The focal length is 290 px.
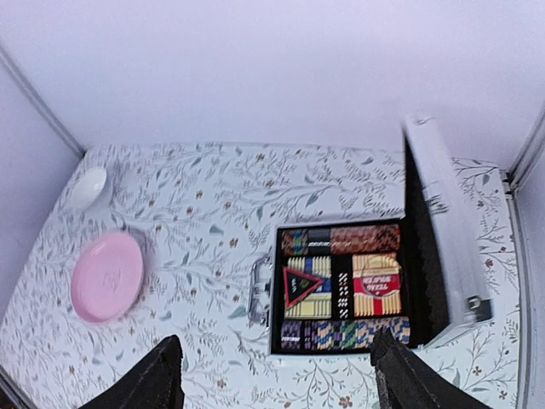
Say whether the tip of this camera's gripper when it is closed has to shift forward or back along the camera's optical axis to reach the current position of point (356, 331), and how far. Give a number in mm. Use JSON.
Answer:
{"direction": "forward", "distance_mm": 240}

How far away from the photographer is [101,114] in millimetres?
640

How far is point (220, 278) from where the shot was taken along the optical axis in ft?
1.520

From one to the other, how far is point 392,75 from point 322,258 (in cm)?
30.1

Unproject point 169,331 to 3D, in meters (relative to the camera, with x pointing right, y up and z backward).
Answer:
(-0.171, -0.212, -0.425)

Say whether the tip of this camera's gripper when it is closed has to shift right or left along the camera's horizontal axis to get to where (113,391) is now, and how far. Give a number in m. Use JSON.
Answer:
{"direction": "left", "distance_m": 0.043}

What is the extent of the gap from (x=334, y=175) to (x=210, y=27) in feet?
1.108

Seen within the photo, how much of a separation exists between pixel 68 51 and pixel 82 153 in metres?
0.418

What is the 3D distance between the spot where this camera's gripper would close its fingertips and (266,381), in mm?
330

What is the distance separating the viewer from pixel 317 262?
0.412 meters

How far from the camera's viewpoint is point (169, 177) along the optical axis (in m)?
0.622

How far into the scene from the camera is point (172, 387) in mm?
81

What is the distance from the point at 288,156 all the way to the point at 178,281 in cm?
31.8

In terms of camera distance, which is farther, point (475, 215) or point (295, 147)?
point (295, 147)

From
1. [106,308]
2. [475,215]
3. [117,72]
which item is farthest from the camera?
[117,72]

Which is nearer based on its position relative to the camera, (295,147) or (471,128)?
(471,128)

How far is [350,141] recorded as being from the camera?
1.776 ft

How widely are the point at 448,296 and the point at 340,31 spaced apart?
36.4 centimetres

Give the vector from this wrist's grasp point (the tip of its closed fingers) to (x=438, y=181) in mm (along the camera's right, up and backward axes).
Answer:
(131, 69, -113)

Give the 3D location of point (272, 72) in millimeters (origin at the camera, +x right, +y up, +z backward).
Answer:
(-3, 217, -450)

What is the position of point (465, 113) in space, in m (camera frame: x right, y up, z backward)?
(0.324, 0.151, -0.402)

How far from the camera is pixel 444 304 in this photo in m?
0.174

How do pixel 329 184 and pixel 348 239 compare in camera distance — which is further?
pixel 329 184

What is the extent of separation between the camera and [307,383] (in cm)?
34.4

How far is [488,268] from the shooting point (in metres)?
0.365

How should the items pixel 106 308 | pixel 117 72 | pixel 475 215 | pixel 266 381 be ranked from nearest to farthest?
pixel 266 381 → pixel 475 215 → pixel 106 308 → pixel 117 72

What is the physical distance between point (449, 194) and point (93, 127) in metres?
0.843
